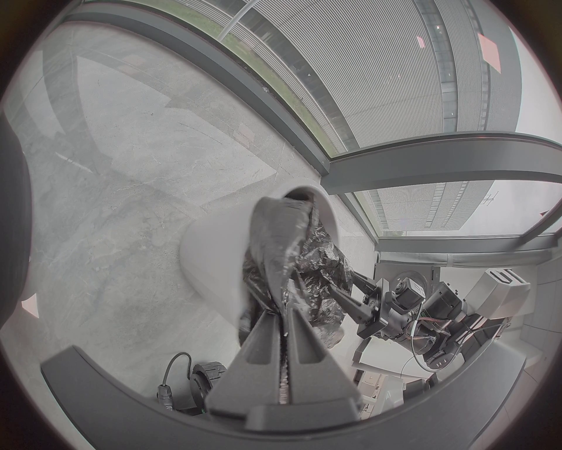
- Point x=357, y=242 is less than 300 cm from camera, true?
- yes
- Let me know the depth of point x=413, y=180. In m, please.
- roughly 0.434 m
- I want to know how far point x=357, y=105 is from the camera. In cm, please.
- roughly 39.7 cm
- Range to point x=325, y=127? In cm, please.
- roughly 52.5 cm
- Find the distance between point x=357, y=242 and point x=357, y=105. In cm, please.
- roughly 98.9 cm
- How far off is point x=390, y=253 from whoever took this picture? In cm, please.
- roughly 177.6 cm
